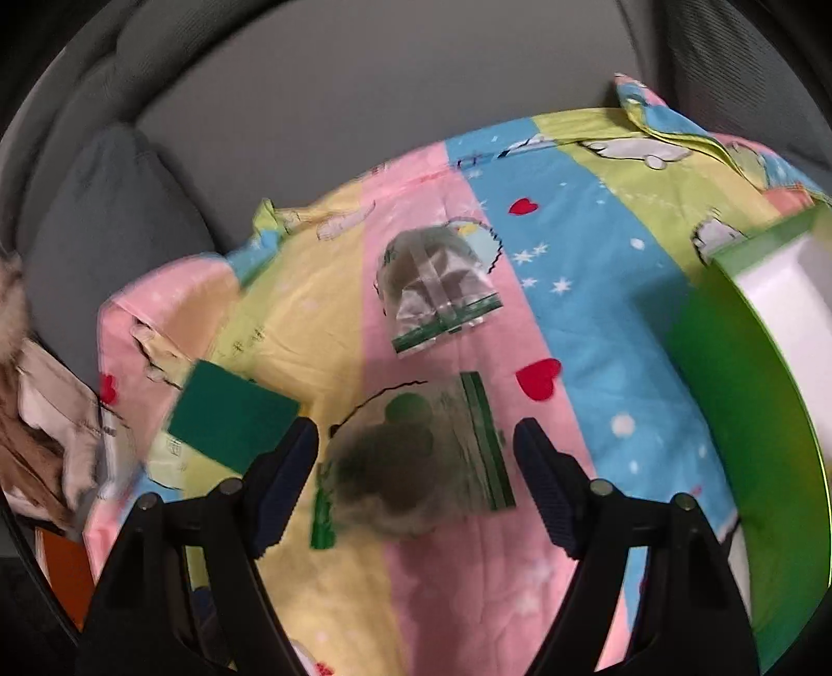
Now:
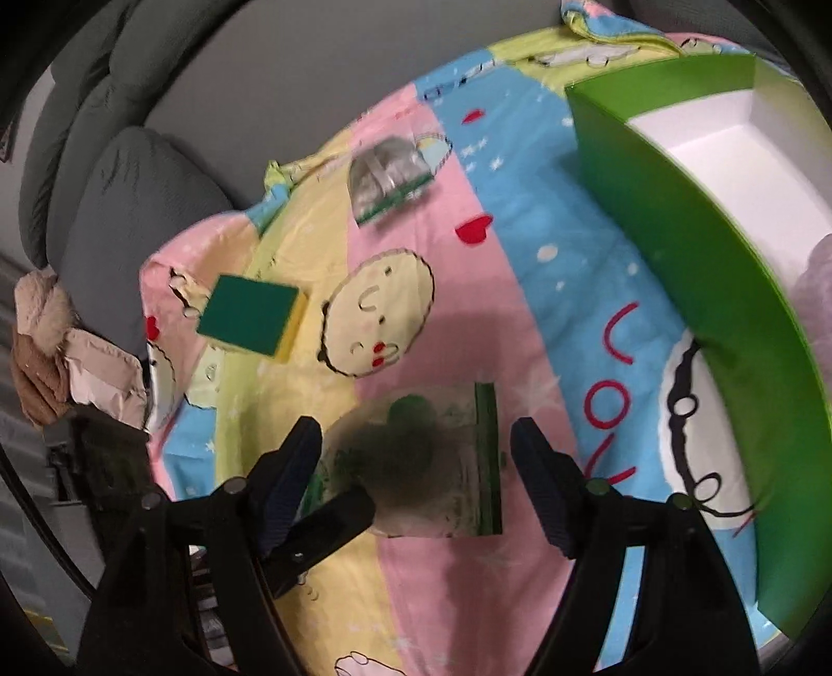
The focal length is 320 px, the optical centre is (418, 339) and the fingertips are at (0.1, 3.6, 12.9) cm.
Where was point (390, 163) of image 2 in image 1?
[447, 268]
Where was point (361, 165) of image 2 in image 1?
[404, 259]
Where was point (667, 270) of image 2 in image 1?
[730, 450]
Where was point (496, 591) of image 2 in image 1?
out of view
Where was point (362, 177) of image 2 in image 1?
[407, 280]
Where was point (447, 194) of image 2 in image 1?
[502, 315]
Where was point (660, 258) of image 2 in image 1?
[727, 439]
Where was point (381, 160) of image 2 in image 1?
[435, 261]
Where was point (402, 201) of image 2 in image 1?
[456, 327]
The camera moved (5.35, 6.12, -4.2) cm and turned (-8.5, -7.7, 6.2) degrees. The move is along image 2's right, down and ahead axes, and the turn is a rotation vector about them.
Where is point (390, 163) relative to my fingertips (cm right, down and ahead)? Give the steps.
Same point in image 1: (447, 268)
Lens distortion: noticeable, but triangulation still works here
Without the rotation = (447, 268) rotated by (8.5, 7.7, -6.2) degrees = (482, 209)
Disparity in x = 482 - 390 = 92 px
Pixels from centre = 482 - 418 = 64 px
Depth = (focal length × move right - pixels from centre × move ahead) / disparity = (320 × 5.35 - 64 × (-4.2)) / 92 = (1712 - (-268.8)) / 92 = 1980.8 / 92 = 21.5 cm
Right of the camera ≈ -2.2 cm
Down from the camera ≈ -13.3 cm
From the fingertips = (right, down, depth) - fingertips = (-2.2, -13.3, 21.5) - (0.1, 3.6, 12.9) = (-2.3, -16.9, 8.6) cm
Would the fingertips close on that exact spot? no
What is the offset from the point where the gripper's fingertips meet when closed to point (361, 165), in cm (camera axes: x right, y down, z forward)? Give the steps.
Same point in image 1: (404, 259)
Lens distortion: too large to triangulate
Depth ≈ 21.5 cm
Right of the camera ≈ -4.4 cm
Down from the camera ≈ -13.2 cm
From the fingertips = (right, down, depth) - fingertips = (-4.4, -13.2, 21.5) - (0.1, 3.6, 12.9) = (-4.5, -16.8, 8.6) cm
Would the fingertips close on that exact spot? no
